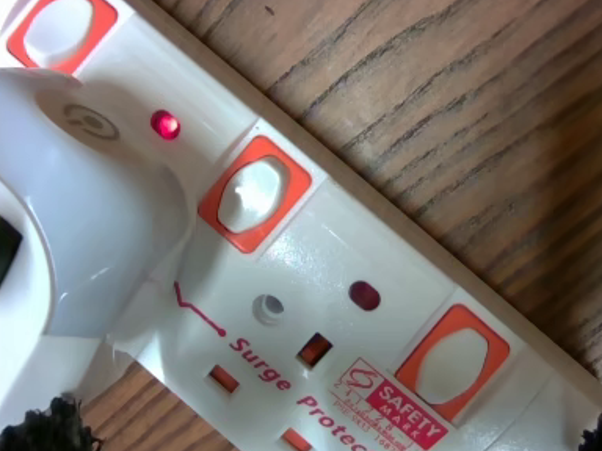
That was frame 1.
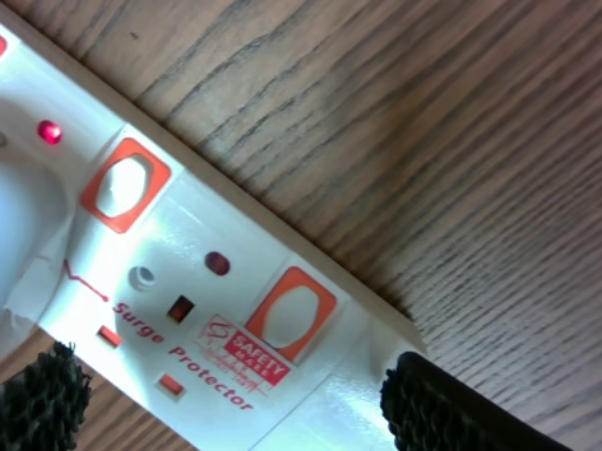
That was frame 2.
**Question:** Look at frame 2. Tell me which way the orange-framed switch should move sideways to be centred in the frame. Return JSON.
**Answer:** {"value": "right"}

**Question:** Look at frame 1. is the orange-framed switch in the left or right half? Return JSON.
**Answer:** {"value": "right"}

